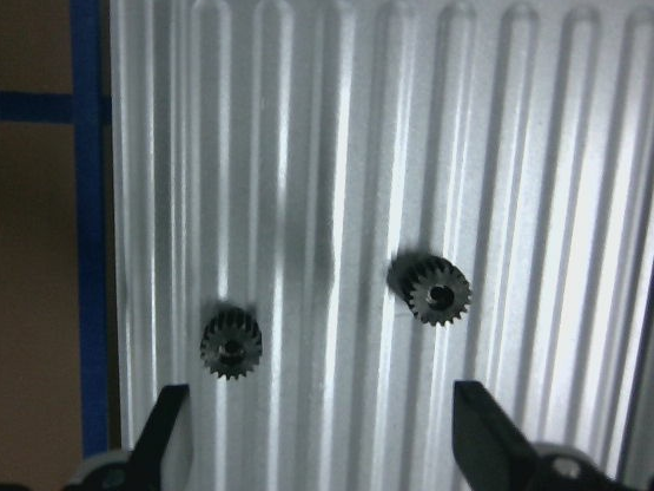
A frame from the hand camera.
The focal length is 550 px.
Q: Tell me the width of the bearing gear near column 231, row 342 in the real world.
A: 2.3 centimeters
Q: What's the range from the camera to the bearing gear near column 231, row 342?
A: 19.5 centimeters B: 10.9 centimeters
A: A: 19.5 centimeters
